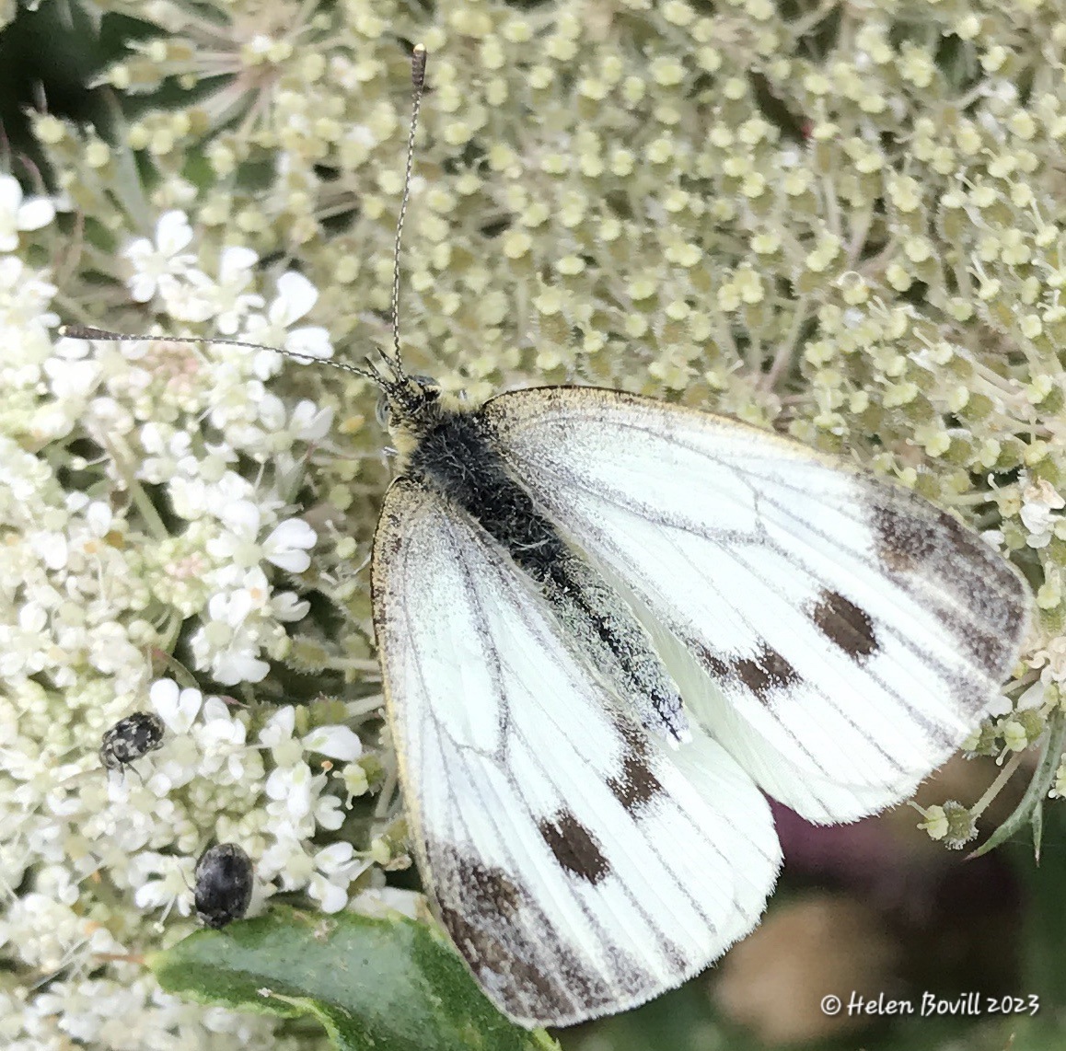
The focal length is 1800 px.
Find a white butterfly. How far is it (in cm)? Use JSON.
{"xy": [652, 668], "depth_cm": 7.4}
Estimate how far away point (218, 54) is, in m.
0.087
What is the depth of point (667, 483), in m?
0.075
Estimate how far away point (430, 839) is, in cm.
7.1
